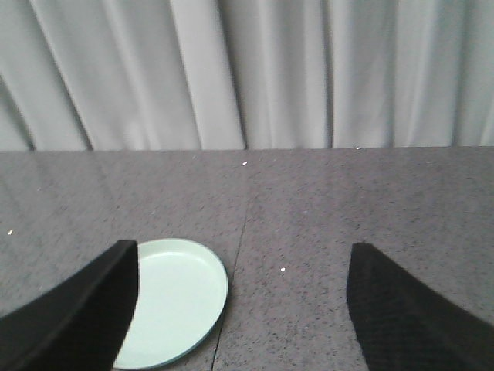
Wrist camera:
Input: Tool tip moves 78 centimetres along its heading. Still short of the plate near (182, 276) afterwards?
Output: nope
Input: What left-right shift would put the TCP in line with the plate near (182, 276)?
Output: 79 millimetres left
